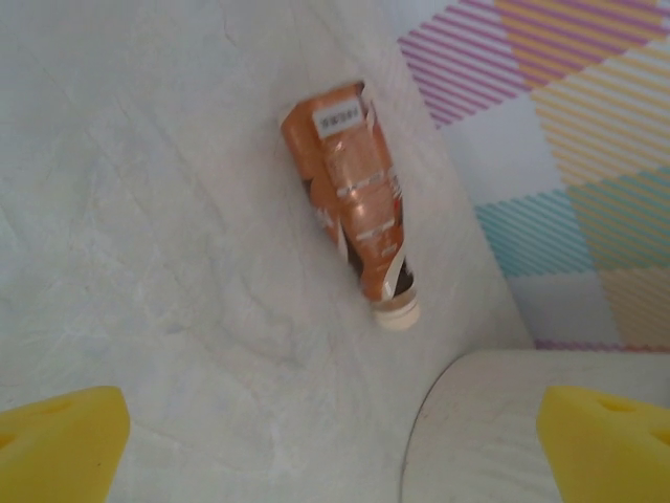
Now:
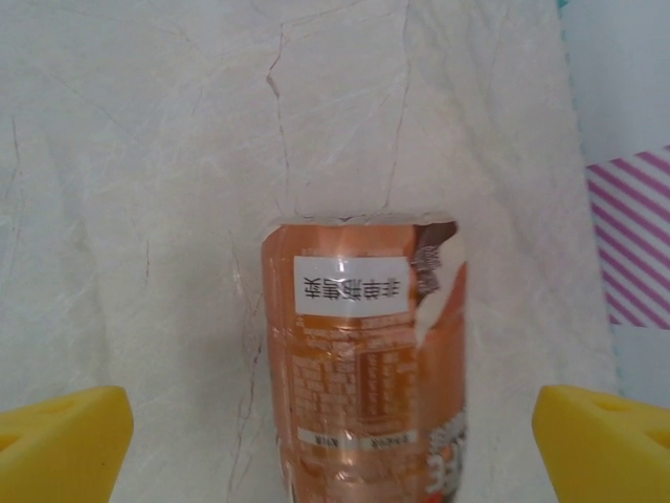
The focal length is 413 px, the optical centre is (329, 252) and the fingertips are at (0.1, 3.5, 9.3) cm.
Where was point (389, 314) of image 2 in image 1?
[357, 124]
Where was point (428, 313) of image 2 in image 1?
[370, 120]
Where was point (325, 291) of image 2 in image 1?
[331, 122]
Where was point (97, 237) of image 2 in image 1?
[187, 151]
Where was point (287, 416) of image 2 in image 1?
[329, 190]
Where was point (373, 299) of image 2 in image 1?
[350, 119]
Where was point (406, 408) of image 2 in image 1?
[376, 162]
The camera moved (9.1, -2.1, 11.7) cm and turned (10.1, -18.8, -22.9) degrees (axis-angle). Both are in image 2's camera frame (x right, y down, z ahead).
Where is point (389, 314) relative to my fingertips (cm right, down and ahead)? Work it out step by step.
In image 1: (357, 124)
Lens distortion: small
Corrected for the turn = (357, 124) rotated by (-10.1, 18.8, 22.9) degrees = (532, 241)
Shift in x = 532 − 389 = 143 px
Pixels from centre = 532 − 329 = 203 px
Depth = (focal length × move right − pixels from centre × move ahead) / shift = (413 × 9.1 − 203 × 11.7) / 143 = (3758.3 − 2375.1) / 143 = 1383.2 / 143 = 9.7 cm
Right of the camera = (x − centre x) × depth / focal length = (389 − 329) × 9.7 / 413 = 1.4 cm
Down from the camera = (y − centre y) × depth / focal length = (314 − 252) × 9.7 / 413 = 1.5 cm
From the fingertips = (right, down, depth) − fingertips = (1.4, 1.5, 9.7) − (0.1, 3.5, 9.3) = (1.3, -2.0, 0.4) cm
Between the fingers? maybe
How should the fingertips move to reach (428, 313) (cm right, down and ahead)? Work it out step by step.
In image 1: (370, 120)
Lens distortion: small
Corrected for the turn = (370, 120) rotated by (-10.1, 18.8, 22.9) degrees = (548, 242)
Shift in x = 548 − 428 = 120 px
Pixels from centre = 548 − 329 = 219 px
Depth = (focal length × move right − pixels from centre × move ahead) / shift = (413 × 9.1 − 219 × 11.7) / 120 = (3758.3 − 2562.3) / 120 = 1196 / 120 = 10.0 cm
Right of the camera = (x − centre x) × depth / focal length = (428 − 329) × 10.0 / 413 = 2.4 cm
Down from the camera = (y − centre y) × depth / focal length = (313 − 252) × 10.0 / 413 = 1.5 cm
From the fingertips = (right, down, depth) − fingertips = (2.4, 1.5, 10.0) − (0.1, 3.5, 9.3) = (2.3, -2.0, 0.7) cm
Between the fingers? no
